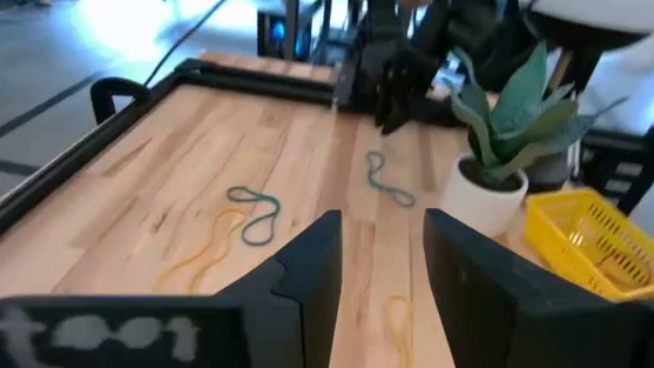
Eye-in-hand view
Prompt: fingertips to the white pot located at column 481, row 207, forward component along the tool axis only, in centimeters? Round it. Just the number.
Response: 33

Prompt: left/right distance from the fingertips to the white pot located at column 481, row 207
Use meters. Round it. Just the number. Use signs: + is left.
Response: -0.15

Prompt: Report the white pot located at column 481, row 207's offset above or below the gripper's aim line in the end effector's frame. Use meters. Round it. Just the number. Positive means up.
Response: -0.16

